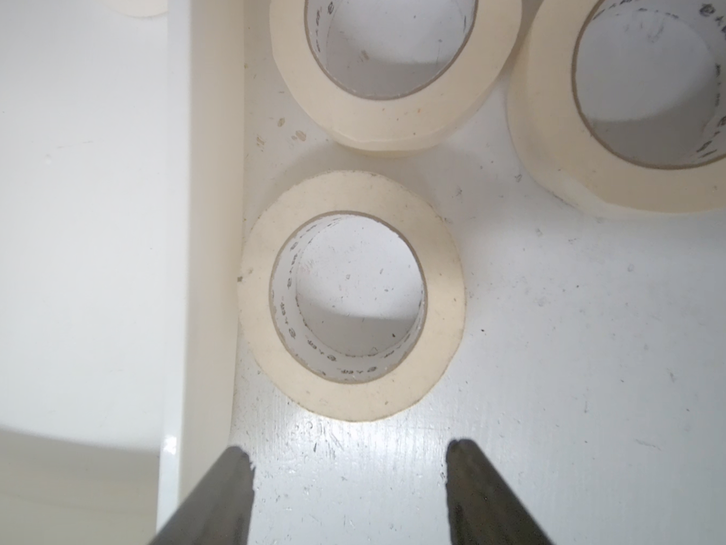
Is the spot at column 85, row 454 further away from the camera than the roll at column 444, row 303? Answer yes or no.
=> yes
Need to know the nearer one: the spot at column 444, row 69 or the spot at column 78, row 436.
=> Going with the spot at column 444, row 69.
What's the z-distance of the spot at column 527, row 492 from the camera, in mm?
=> That's 214 millimeters.
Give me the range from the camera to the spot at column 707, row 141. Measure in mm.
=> I'd say 181 millimeters.
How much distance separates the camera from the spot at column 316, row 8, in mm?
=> It's 182 millimeters away.
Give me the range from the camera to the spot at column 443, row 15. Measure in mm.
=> Estimated at 197 millimeters.
